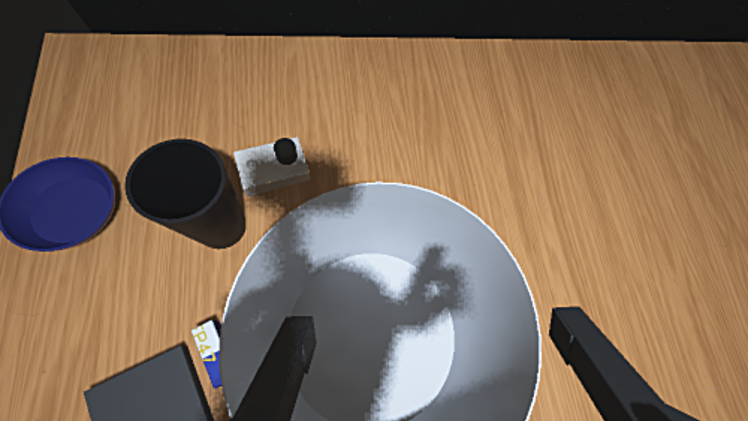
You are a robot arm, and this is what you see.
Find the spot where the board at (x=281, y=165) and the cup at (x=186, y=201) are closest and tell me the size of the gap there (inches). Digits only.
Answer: 0.5
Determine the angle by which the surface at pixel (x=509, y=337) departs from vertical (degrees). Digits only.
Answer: 4
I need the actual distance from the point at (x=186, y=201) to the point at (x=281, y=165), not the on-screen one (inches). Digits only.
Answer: 3.6
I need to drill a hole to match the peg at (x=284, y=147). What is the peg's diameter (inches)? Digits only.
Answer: 0.8
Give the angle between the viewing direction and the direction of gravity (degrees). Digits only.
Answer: 21
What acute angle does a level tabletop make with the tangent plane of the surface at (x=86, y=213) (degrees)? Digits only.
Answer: 0
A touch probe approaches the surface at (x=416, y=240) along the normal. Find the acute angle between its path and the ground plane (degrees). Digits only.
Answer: 12
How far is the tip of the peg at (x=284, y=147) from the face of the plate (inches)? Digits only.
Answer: 0.7
